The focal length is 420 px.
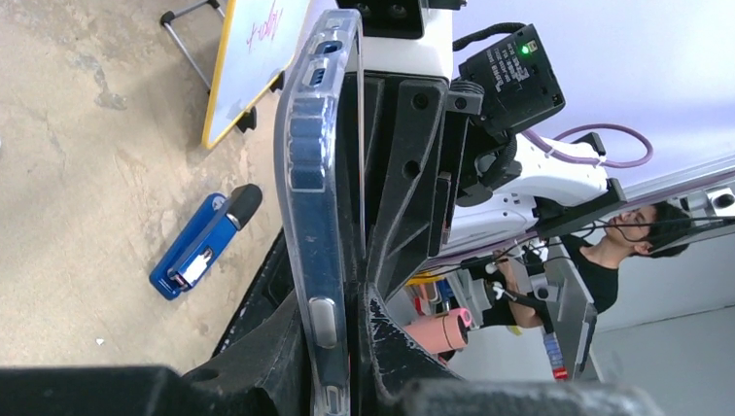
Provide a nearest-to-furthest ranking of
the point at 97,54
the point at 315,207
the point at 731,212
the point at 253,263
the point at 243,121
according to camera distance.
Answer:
the point at 315,207, the point at 97,54, the point at 253,263, the point at 243,121, the point at 731,212

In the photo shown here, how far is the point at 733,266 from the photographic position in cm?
274.0

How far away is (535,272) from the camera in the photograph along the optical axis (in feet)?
3.197

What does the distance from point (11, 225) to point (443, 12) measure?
316 millimetres

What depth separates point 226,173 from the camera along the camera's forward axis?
530 mm

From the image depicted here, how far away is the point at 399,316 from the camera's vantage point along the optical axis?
910mm

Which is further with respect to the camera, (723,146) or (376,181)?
(723,146)

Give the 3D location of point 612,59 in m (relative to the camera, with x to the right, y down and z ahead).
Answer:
(0.388, -0.234, 0.670)

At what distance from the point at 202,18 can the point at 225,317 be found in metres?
0.423

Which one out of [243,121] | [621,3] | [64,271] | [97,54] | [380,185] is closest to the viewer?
[380,185]

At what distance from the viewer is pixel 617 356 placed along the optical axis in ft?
9.703

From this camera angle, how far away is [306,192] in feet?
0.254

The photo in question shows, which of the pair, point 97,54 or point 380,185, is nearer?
point 380,185

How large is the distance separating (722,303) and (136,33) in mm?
3713

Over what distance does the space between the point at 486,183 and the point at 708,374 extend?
3.336 m

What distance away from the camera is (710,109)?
0.696m

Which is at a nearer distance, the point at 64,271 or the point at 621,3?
the point at 64,271

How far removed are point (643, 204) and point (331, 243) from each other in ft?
2.863

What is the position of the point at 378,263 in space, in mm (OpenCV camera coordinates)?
(5, 26, 191)

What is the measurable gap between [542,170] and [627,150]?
455 millimetres

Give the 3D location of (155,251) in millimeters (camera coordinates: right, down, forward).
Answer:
(-201, 41, 388)

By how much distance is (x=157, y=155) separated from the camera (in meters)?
0.432

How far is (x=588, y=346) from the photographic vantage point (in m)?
0.741
